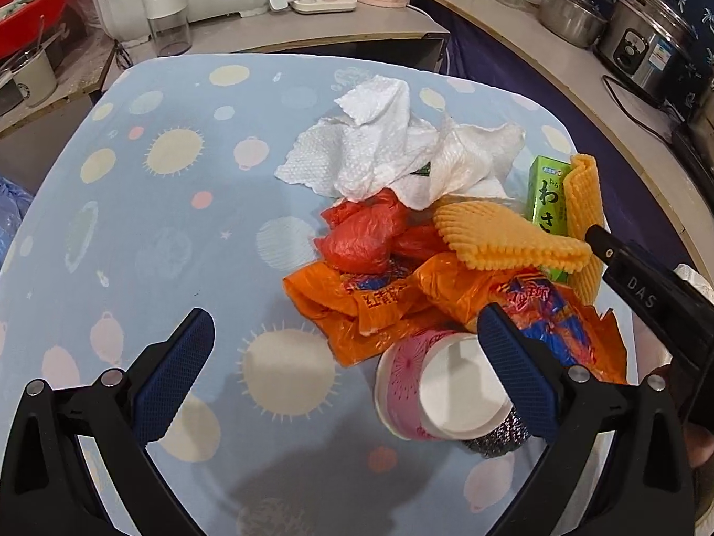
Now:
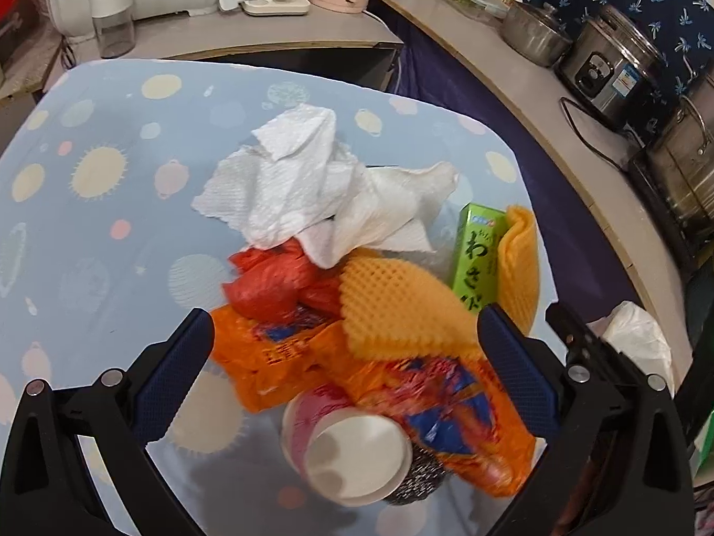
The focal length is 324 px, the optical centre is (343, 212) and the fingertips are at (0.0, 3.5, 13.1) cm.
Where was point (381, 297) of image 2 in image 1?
[480, 222]
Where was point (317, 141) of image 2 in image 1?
[395, 107]
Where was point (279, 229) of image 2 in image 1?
[373, 180]
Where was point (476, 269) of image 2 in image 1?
[549, 214]
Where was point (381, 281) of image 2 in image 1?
[476, 213]
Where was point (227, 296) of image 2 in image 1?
[320, 250]
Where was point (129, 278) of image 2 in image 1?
[214, 243]
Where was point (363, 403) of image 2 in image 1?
[472, 324]
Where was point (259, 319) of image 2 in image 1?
[352, 272]
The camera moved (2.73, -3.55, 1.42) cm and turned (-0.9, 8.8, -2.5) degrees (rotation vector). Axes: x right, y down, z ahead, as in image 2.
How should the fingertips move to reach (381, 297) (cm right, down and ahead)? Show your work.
Match in image 1: (480, 222)
Lens distortion: small
With the camera's turn undone = (480, 222) rotated by (0.9, -8.8, 2.5) degrees = (424, 221)
Disparity in y = 221 − 297 = -76 px
Pixels from centre = 221 − 212 = 9 px
Depth = (focal length × move down − pixels from centre × move ahead) / disparity = (324 × (-3.55) − 9 × 1.42) / (-76) = (-1150.2 − 12.78) / (-76) = -1162.98 / (-76) = 15.3 cm
Right of the camera = (x − centre x) × depth / focal length = (381 − 343) × 15.3 / 324 = 1.8 cm
Down from the camera = (y − centre y) × depth / focal length = (297 − 212) × 15.3 / 324 = 4.0 cm
Offset = (right, down, depth) − fingertips = (1.8, 4.0, 15.3) − (0.0, 3.5, 13.1) = (1.8, 0.5, 2.2) cm
Between the fingers? no
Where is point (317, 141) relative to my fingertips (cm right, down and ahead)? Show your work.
Match in image 1: (395, 107)
Lens distortion: too large to triangulate
Depth by eye ≈ 24.6 cm
Right of the camera = (x − centre x) × depth / focal length = (317 − 343) × 24.6 / 324 = -2.0 cm
Down from the camera = (y − centre y) × depth / focal length = (141 − 212) × 24.6 / 324 = -5.4 cm
Offset = (right, down, depth) − fingertips = (-2.0, -5.4, 24.6) − (0.0, 3.5, 13.1) = (-2.0, -8.9, 11.5) cm
Between the fingers? no
